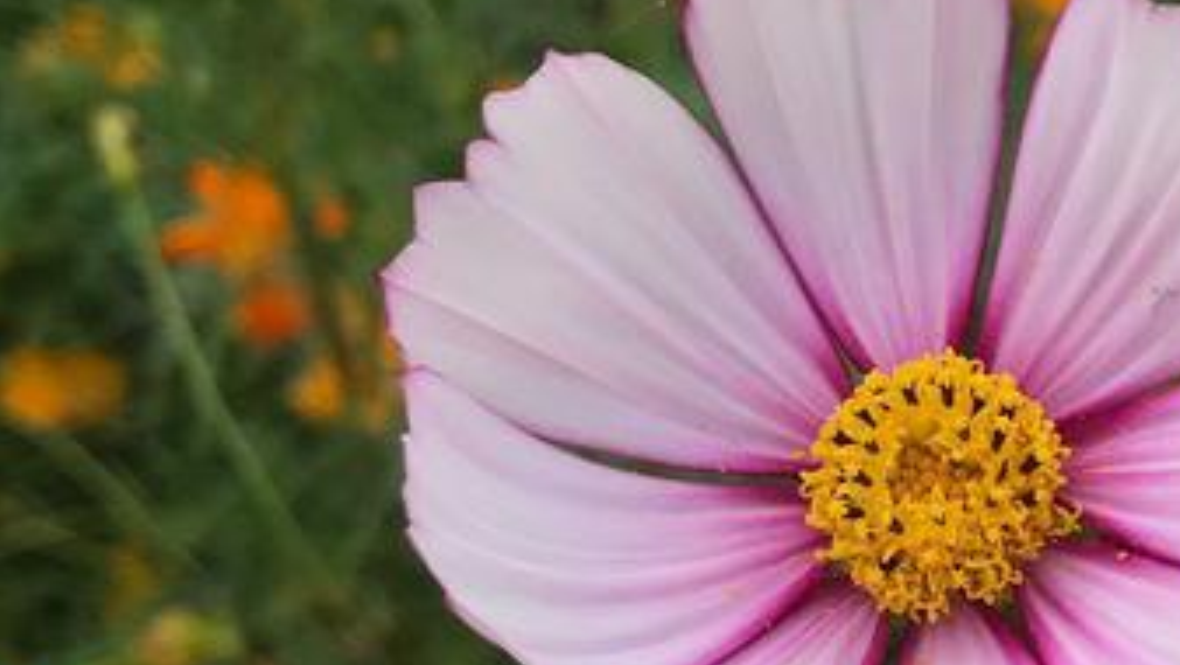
The camera sees the thin stem at column 208, row 383 at a depth of 405 mm.
